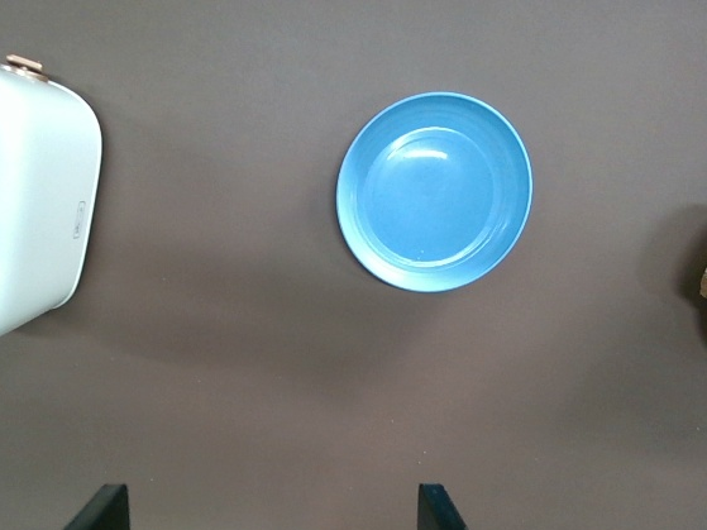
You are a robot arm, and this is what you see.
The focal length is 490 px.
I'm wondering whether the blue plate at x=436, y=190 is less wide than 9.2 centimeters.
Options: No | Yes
No
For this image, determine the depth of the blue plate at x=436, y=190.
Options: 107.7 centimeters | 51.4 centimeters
51.4 centimeters
